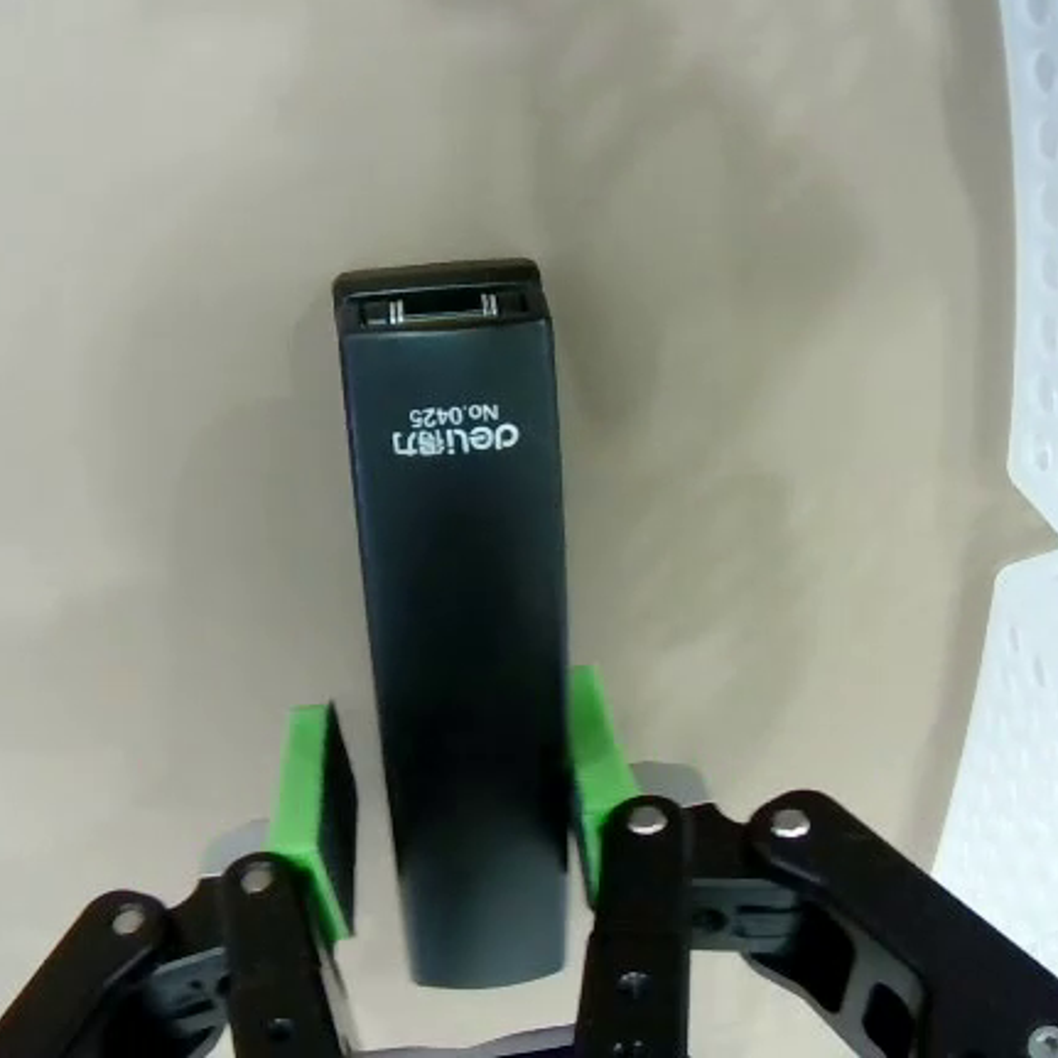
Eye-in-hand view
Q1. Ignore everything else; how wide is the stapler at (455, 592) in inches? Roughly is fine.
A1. Looks like 1 inch.

